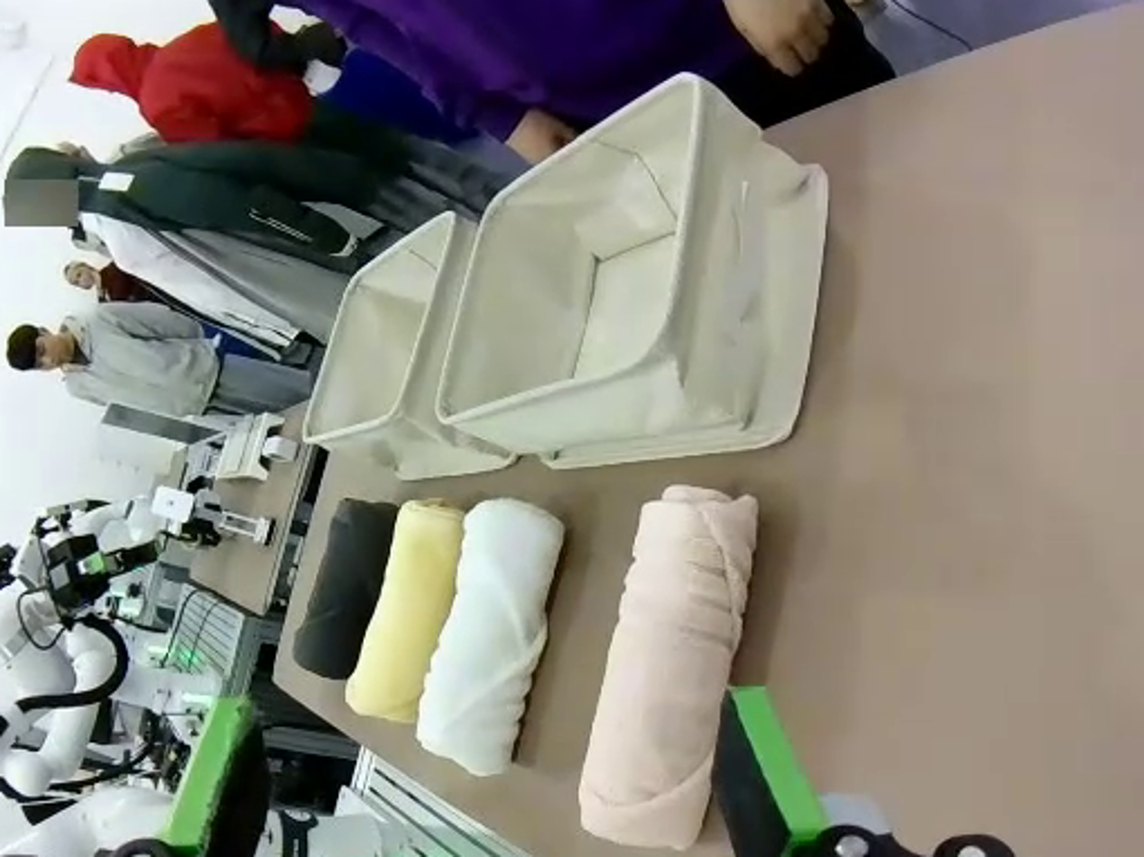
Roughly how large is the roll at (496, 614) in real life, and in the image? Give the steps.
Real span ~ 20.7 cm
Endpoints: (460, 764), (524, 502)
Span in pixels = sqrt((524 - 460)**2 + (764 - 502)**2) = 270 px
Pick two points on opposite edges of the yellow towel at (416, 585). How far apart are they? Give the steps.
Real span ~ 20.9 cm
Endpoints: (377, 716), (441, 504)
Span in pixels = sqrt((441 - 377)**2 + (716 - 504)**2) = 221 px
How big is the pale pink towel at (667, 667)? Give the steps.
Real span ~ 21.0 cm
Endpoints: (633, 845), (702, 491)
Span in pixels = sqrt((702 - 633)**2 + (845 - 491)**2) = 361 px
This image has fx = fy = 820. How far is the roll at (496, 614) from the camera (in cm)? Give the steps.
Distance from the camera = focal length * real span / span in pixels = 820 * 20.7 / 270 = 62.9 cm
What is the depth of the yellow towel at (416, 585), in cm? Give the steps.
Distance from the camera = focal length * real span / span in pixels = 820 * 20.9 / 221 = 77.5 cm
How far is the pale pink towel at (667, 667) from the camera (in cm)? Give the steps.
Distance from the camera = focal length * real span / span in pixels = 820 * 21.0 / 361 = 47.7 cm
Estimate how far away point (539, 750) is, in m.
0.621
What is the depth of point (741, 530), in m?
0.470
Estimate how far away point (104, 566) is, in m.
1.011
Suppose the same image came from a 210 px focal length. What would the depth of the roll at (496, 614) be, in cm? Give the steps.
Distance from the camera = focal length * real span / span in pixels = 210 * 20.7 / 270 = 16.1 cm
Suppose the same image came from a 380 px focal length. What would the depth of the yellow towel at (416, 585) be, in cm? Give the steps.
Distance from the camera = focal length * real span / span in pixels = 380 * 20.9 / 221 = 35.9 cm
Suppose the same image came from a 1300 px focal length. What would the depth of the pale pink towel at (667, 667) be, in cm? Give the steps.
Distance from the camera = focal length * real span / span in pixels = 1300 * 21.0 / 361 = 75.6 cm
